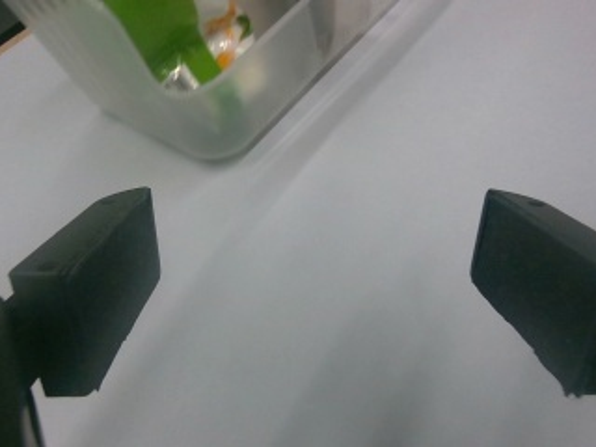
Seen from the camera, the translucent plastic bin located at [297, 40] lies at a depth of nineteen centimetres.
